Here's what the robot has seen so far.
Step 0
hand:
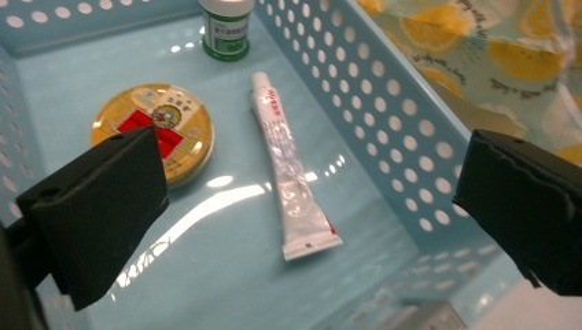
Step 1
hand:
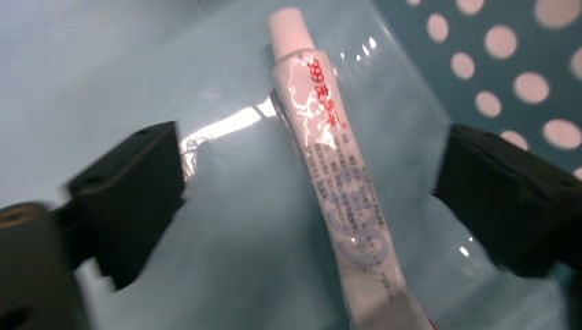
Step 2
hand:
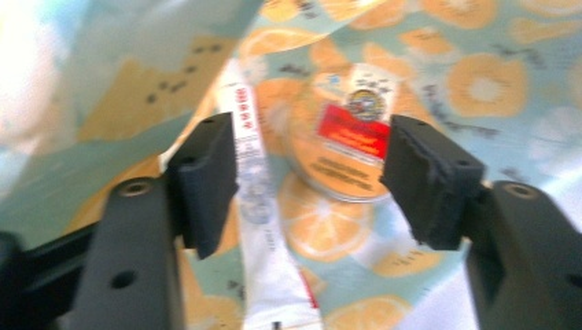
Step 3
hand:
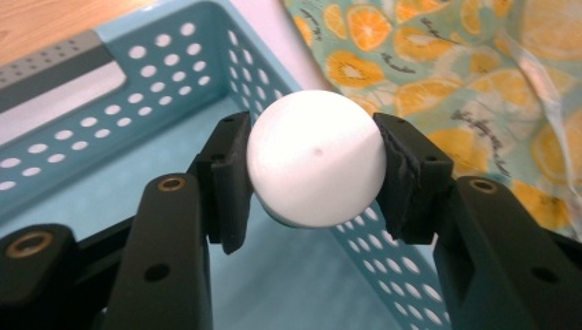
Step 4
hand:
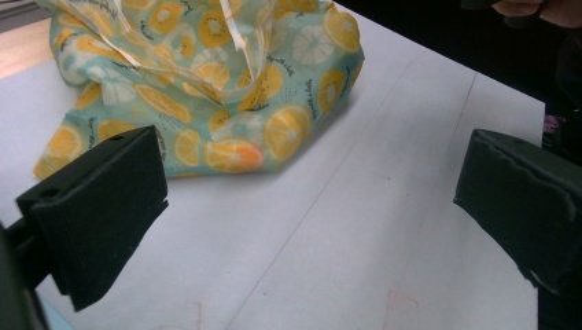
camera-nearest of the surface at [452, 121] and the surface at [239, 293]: the surface at [239, 293]
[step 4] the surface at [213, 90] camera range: 247 millimetres
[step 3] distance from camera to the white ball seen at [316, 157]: 76 millimetres
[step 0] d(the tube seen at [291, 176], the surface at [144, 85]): 112 millimetres
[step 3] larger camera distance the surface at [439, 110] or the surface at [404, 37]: the surface at [404, 37]
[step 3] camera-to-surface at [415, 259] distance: 132 millimetres
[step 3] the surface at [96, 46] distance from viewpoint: 142 millimetres
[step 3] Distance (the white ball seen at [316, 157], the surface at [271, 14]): 227 millimetres
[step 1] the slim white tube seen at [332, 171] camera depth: 92 millimetres
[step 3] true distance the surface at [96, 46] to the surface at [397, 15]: 243 millimetres
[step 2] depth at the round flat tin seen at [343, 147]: 140 millimetres
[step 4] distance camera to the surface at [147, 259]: 208 millimetres
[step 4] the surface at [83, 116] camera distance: 232 millimetres
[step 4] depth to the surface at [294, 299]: 212 millimetres
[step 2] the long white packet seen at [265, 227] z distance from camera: 134 millimetres
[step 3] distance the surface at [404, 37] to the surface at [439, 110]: 94 millimetres
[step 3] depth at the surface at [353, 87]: 220 millimetres
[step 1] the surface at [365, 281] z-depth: 92 millimetres
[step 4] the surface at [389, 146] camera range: 325 millimetres
